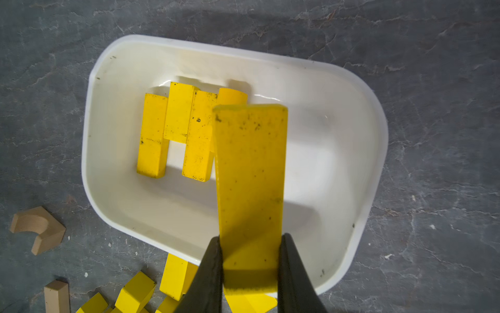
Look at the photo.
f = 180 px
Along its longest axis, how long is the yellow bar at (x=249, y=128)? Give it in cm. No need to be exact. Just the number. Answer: 8
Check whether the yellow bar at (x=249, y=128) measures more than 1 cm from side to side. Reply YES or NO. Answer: YES
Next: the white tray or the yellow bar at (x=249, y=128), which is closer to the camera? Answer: yellow bar
